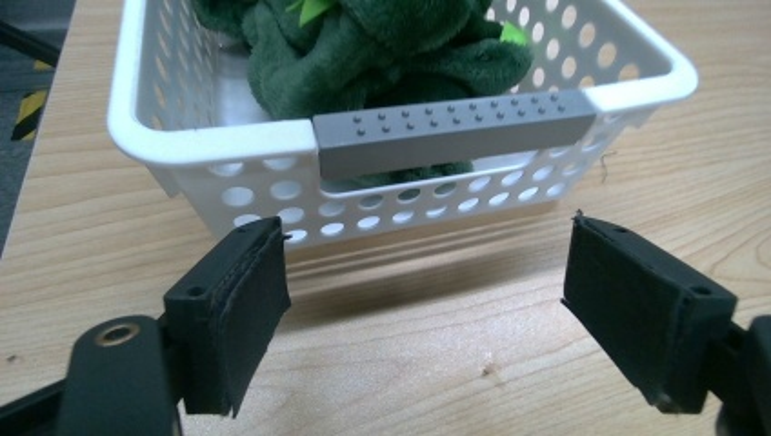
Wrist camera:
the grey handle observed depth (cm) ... 10
